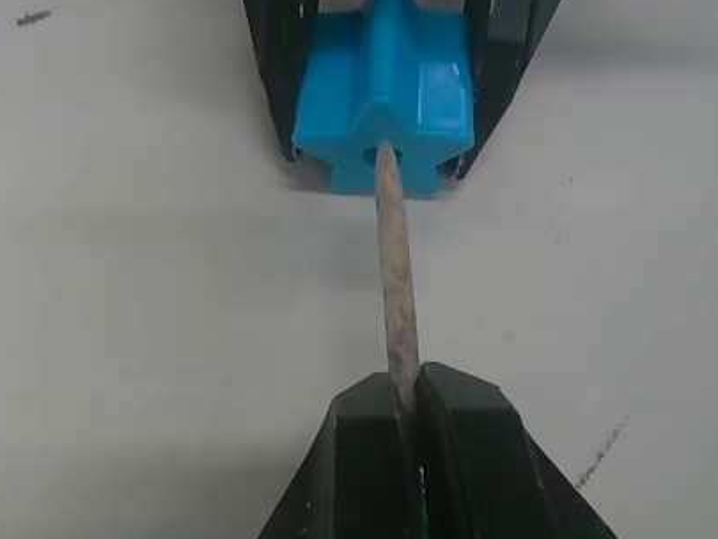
- depth of point (x=169, y=376): 13.0 centimetres
- distance camera to point (x=701, y=164): 15.4 centimetres
- point (x=300, y=506) depth from viewpoint: 6.9 centimetres
- estimated depth of point (x=672, y=32): 16.8 centimetres
- point-to-point distance point (x=325, y=454)–point (x=167, y=140): 9.6 centimetres
- far object point (x=325, y=454) vs point (x=34, y=359): point (x=34, y=359)
- 3D distance between point (x=701, y=164) and point (x=300, y=506): 12.6 centimetres
- lens-to-point (x=167, y=140) distance: 14.9 centimetres
